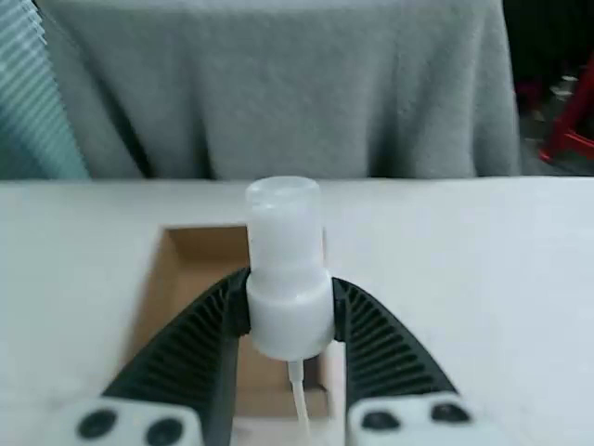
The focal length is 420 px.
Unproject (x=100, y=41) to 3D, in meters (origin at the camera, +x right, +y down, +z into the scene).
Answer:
(-0.217, -0.192, 0.444)

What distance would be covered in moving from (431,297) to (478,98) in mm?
249

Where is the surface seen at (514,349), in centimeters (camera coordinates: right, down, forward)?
(18.4, 11.1, 37.0)

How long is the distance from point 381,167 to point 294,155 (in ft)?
0.392

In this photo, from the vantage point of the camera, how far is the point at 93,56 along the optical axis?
46.1 centimetres

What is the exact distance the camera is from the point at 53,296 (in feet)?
1.423

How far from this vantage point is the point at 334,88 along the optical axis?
1.510 ft

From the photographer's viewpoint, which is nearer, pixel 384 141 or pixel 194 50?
pixel 194 50

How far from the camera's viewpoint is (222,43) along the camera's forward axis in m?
0.423

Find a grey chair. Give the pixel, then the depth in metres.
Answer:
(279, 84), 0.454 metres

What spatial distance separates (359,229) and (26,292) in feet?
1.183

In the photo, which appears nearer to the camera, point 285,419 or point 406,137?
point 285,419

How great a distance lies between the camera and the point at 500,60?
0.454 m

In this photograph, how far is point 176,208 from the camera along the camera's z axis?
512mm

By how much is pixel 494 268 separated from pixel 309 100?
10.44 inches

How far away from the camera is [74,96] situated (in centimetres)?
49.4

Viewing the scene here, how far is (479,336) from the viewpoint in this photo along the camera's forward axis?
1.244 ft

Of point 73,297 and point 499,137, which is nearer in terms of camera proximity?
point 73,297
